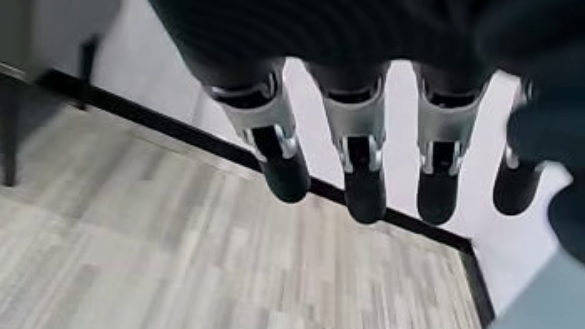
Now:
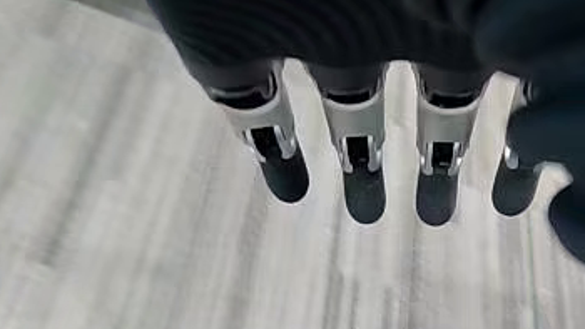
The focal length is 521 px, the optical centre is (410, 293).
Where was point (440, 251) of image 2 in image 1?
out of view
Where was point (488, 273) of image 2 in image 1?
out of view
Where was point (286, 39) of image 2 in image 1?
on the gripper
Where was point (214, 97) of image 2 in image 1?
on the gripper
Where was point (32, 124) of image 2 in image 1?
out of view
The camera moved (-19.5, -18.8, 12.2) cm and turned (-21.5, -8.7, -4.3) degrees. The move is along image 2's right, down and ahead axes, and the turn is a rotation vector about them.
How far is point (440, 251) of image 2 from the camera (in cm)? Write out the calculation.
Match in image 1: out of view, so can't triangulate
Estimated depth: about 80.4 cm
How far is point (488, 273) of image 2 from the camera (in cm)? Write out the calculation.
Match in image 1: out of view, so can't triangulate
Estimated depth: about 82.7 cm
